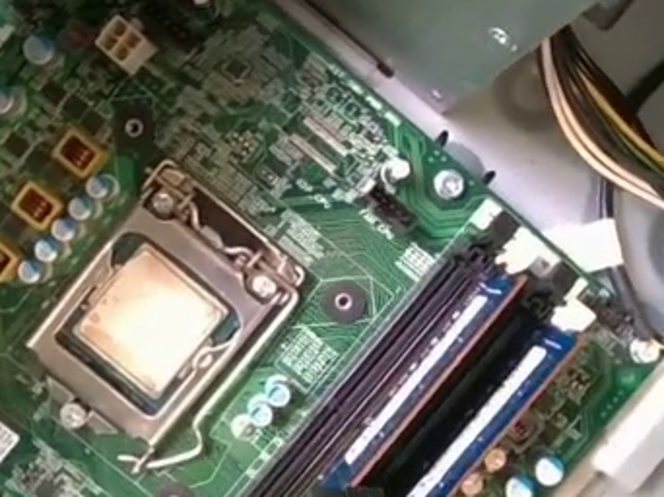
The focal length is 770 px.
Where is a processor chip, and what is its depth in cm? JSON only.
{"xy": [150, 294], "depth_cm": 20.9}
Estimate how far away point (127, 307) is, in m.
0.210
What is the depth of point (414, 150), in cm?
21.2
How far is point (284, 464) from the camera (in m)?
0.211
